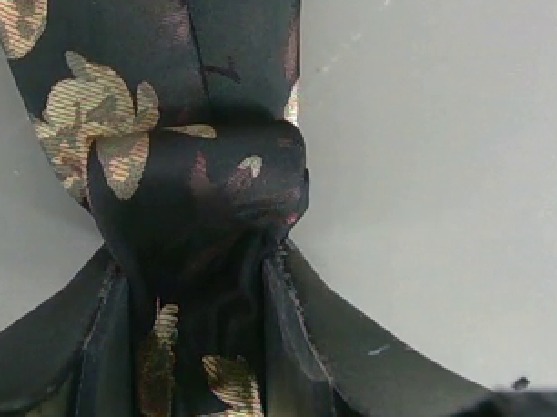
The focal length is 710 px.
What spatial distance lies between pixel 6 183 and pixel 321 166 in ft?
0.21

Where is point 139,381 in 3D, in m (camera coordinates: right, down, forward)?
(-0.025, 0.031, 0.128)

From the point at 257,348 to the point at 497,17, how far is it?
7.5cm

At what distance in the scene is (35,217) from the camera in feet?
0.47

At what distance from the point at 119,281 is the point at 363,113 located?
0.06 meters

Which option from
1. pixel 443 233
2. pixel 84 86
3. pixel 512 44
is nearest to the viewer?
pixel 84 86

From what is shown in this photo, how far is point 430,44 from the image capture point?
13.4 cm

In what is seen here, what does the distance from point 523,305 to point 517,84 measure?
5.9cm

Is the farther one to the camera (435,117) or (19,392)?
(435,117)

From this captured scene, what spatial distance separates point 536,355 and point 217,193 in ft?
0.36

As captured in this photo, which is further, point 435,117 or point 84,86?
point 435,117

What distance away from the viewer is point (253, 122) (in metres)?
0.12

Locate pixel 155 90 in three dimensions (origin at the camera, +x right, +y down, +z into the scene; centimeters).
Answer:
(-2.0, -2.0, 11.5)

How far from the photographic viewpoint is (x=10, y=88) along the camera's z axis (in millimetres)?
126

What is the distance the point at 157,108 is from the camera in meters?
0.12

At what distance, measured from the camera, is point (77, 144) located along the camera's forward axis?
0.392 feet

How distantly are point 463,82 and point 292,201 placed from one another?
0.147 feet

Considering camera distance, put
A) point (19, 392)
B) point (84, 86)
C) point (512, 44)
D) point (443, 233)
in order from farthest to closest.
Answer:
point (443, 233)
point (512, 44)
point (84, 86)
point (19, 392)

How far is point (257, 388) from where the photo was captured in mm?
133

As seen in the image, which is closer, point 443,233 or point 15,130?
point 15,130

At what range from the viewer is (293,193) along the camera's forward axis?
0.12m

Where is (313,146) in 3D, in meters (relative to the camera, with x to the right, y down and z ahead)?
(0.007, -0.012, 0.143)

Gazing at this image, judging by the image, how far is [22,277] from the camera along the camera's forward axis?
15.0 centimetres
